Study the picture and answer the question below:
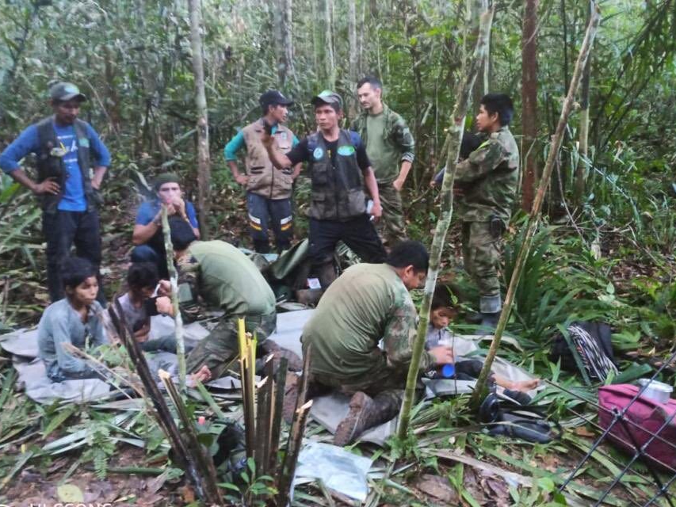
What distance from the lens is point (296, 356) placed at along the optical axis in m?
4.18

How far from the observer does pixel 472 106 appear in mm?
6922

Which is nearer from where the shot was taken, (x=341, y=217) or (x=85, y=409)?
(x=85, y=409)

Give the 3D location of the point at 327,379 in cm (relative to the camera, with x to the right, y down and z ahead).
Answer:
(-6, 76, 362)

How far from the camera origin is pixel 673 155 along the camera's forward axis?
25.0 feet

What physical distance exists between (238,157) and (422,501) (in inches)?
228

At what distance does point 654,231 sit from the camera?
5.94 m

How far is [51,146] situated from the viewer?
4526mm

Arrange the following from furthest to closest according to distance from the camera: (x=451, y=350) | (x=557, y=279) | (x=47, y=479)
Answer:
(x=557, y=279) > (x=451, y=350) > (x=47, y=479)

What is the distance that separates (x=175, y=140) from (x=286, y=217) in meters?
2.55

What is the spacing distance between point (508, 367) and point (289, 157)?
2.48m

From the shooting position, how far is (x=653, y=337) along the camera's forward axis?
420 centimetres

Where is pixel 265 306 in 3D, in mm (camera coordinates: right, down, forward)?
(-482, 353, 3984)

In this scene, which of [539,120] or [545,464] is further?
[539,120]

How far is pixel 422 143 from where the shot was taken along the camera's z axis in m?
7.48

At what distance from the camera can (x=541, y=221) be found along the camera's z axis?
19.9 ft

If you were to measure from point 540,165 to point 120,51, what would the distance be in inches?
198

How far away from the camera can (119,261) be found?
20.5 feet

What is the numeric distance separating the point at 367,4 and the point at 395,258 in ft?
23.8

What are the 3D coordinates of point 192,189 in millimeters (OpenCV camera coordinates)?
(-1794, -789, 7451)

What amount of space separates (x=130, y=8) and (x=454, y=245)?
4859mm

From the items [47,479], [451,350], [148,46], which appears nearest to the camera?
[47,479]
